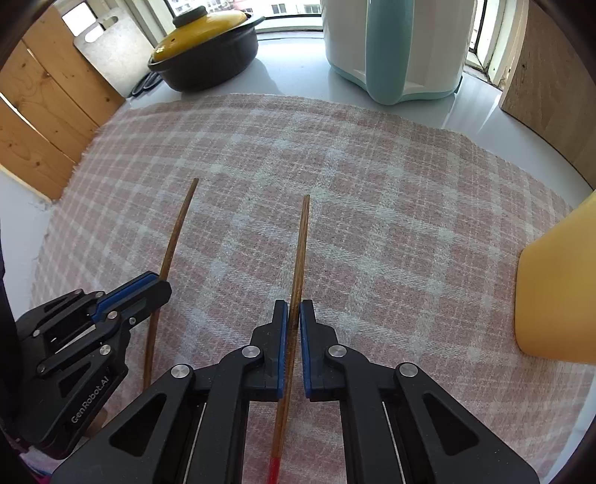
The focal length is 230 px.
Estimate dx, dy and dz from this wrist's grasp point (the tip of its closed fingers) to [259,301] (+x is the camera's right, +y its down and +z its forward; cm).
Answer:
(-2.4, -0.1, 1.8)

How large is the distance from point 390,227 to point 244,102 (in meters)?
0.202

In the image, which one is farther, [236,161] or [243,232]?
[236,161]

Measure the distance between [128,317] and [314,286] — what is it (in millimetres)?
118

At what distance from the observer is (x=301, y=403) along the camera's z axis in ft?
0.400

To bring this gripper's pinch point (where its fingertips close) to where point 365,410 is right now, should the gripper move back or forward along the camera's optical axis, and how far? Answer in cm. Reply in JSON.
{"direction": "back", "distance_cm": 7.9}

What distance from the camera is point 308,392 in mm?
68

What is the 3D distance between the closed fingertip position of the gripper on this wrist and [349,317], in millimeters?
34

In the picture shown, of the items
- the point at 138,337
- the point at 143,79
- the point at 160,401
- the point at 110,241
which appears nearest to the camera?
the point at 160,401

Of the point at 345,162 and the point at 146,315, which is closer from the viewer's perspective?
the point at 146,315

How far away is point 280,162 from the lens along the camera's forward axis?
177 mm

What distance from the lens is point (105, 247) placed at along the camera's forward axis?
0.190 metres

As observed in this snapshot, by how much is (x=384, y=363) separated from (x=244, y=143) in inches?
8.19

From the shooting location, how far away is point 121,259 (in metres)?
0.180

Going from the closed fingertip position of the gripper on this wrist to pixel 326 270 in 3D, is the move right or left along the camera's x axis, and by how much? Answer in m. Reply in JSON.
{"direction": "right", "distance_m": 0.019}

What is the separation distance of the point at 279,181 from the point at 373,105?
12.7 centimetres

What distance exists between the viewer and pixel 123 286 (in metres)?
0.123

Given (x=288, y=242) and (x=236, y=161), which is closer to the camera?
(x=288, y=242)

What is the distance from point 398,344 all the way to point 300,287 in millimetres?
72

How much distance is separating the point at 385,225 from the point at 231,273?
0.111m

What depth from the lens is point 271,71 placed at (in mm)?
234

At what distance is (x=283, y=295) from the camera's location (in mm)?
145

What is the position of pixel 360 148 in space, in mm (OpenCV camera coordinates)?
(54, -81, 169)

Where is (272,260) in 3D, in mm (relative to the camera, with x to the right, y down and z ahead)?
(-15, 8, 154)

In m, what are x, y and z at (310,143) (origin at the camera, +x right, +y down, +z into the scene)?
(0.013, -0.088, 0.178)

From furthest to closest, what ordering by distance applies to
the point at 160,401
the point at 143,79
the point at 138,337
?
the point at 143,79
the point at 138,337
the point at 160,401

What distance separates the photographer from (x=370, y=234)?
0.147 meters
